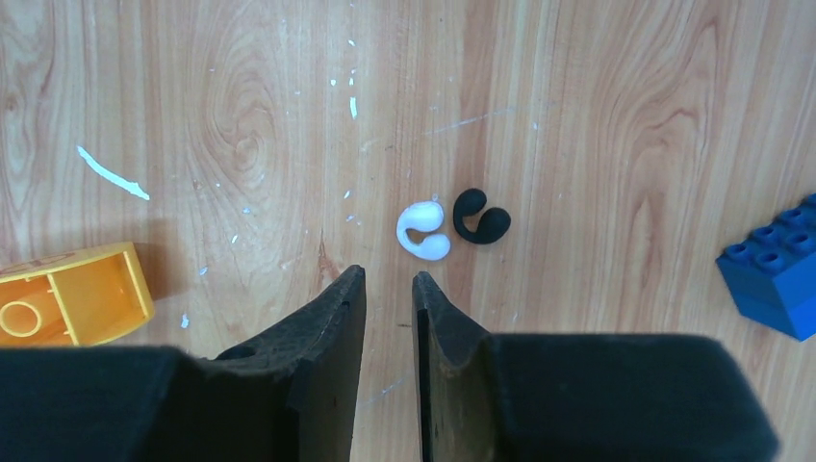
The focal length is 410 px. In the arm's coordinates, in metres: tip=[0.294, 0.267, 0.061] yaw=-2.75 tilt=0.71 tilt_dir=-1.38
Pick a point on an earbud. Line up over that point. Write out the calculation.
Earbud: at (423, 216)
Going straight down, the gripper lands at: (376, 249)
Gap right in the picture ~ 0.020 m
Gap up in the picture ~ 0.018 m
Picture right, in the arm's axes = (cos(yaw), sin(yaw)) = (cos(-2.75), sin(-2.75)) = (-0.924, -0.382)
Picture up, in the arm's axes = (-sin(yaw), cos(yaw)) = (0.382, -0.924)
Move = gap right * picture right + gap up * picture up = 0.020 * (-0.924, -0.382) + 0.018 * (0.382, -0.924) = (-0.012, -0.024) m
New position = tip + move = (0.294, 0.267) + (-0.012, -0.024) = (0.282, 0.243) m
Length of the move = sqrt((-0.012)**2 + (-0.024)**2) = 0.027 m
Lined up to begin with (within 0.02 m)? 0.027 >= 0.02, so no
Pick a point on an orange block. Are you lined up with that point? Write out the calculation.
Orange block: at (75, 295)
Going straight down, the gripper lands at: (376, 249)
Gap right in the picture ~ -0.110 m
Gap up in the picture ~ -0.003 m
Picture right, in the arm's axes = (cos(yaw), sin(yaw)) = (cos(-2.75), sin(-2.75)) = (-0.924, -0.382)
Picture up, in the arm's axes = (-sin(yaw), cos(yaw)) = (0.382, -0.924)
Move = gap right * picture right + gap up * picture up = -0.110 * (-0.924, -0.382) + (-0.003) * (0.382, -0.924) = (0.100, 0.045) m
New position = tip + move = (0.294, 0.267) + (0.100, 0.045) = (0.394, 0.312) m
Length of the move = sqrt(0.100**2 + 0.045**2) = 0.110 m
Lined up (within 0.02 m)? 0.110 >= 0.02, so no
